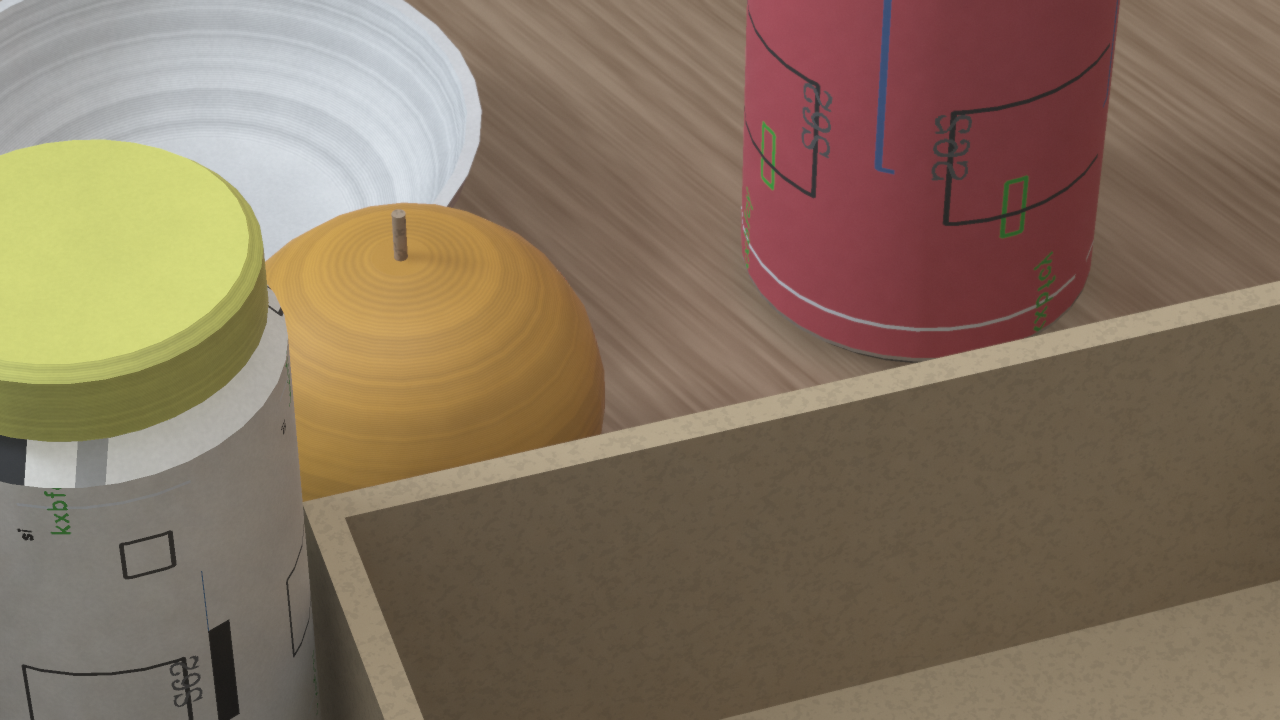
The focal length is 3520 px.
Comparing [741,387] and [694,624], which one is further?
[741,387]

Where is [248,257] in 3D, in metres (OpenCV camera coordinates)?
(-0.057, -0.015, 0.516)

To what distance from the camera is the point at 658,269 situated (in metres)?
0.746

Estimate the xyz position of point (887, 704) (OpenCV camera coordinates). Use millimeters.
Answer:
(46, 63, 648)

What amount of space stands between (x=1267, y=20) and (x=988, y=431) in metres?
0.230

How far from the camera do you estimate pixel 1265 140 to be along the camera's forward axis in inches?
30.67

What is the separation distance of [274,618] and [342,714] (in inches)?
1.86

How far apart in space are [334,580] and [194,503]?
0.184ft

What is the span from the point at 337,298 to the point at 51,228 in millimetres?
120

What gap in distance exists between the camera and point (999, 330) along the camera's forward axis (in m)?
0.716

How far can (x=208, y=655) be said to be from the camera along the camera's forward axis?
21.23 inches

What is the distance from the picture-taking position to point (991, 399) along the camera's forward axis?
0.613 m

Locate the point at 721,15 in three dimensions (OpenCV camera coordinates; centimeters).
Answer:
(1.9, -8.0, 81.4)

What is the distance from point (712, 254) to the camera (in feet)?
2.458

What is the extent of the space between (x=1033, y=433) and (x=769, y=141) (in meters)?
0.109

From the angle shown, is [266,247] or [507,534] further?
[266,247]

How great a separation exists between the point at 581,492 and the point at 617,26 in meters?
0.238

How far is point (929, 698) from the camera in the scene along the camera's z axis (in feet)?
2.128

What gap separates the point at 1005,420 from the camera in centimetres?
61.8

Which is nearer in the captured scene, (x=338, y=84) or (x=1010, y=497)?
(x=1010, y=497)

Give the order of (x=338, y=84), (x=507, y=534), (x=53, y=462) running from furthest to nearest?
(x=338, y=84), (x=507, y=534), (x=53, y=462)

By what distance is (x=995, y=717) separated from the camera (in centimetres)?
64.5

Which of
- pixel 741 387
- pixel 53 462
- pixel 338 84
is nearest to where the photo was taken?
pixel 53 462
